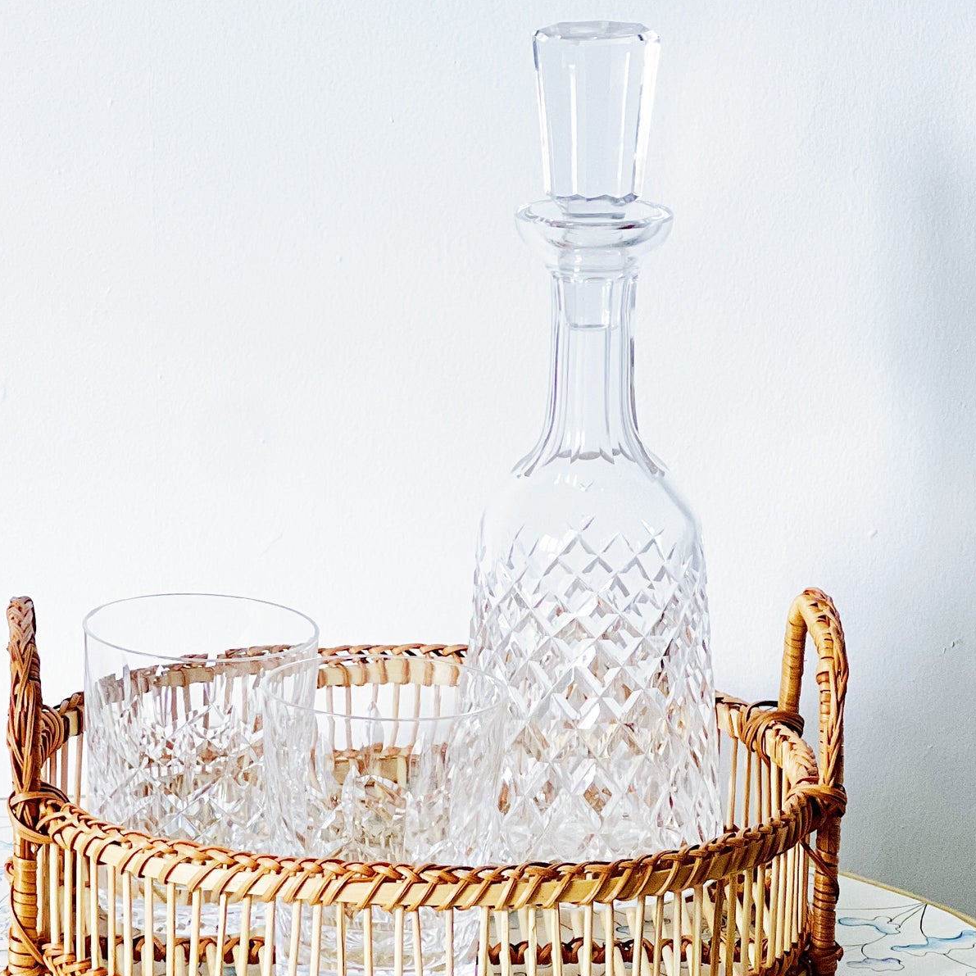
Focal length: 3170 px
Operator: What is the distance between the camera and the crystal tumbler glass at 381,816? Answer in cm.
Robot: 111.4 cm
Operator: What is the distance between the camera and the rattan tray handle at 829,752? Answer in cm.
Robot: 105.2 cm
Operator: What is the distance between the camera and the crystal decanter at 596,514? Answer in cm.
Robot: 108.3 cm
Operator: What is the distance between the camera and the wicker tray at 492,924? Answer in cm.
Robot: 98.7 cm
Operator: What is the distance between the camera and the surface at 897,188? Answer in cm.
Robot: 129.6 cm
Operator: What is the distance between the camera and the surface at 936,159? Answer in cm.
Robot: 129.1 cm
